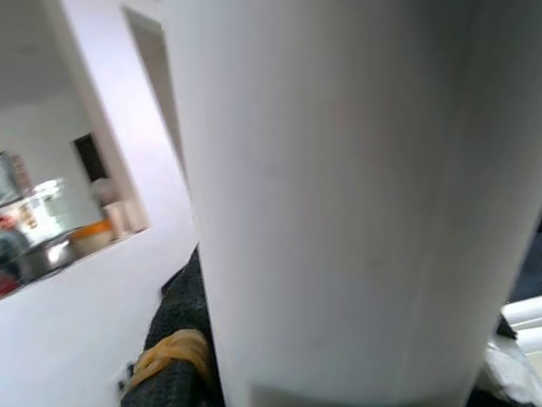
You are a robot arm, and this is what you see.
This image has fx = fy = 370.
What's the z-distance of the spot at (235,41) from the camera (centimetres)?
4.3cm
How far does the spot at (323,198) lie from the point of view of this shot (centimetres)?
4.4cm
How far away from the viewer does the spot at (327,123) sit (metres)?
0.041m
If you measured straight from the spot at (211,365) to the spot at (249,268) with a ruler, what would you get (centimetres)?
2.6cm
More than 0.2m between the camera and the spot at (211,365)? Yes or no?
no
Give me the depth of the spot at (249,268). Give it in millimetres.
52mm
